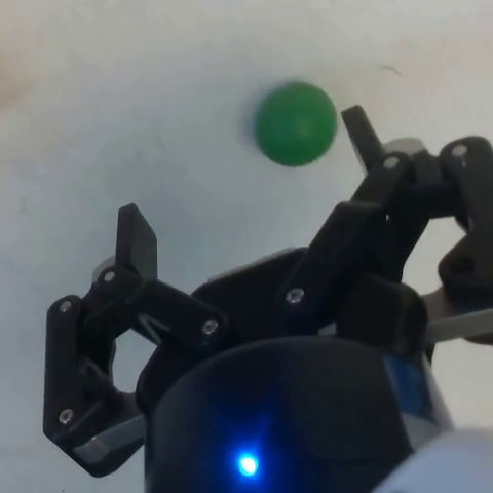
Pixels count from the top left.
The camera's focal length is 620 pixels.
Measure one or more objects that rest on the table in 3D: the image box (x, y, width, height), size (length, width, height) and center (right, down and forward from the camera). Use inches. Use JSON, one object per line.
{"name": "green ball", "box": [256, 82, 81, 84], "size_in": [1.5, 1.3, 1.5], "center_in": [0.9, -2.7, 13.2]}

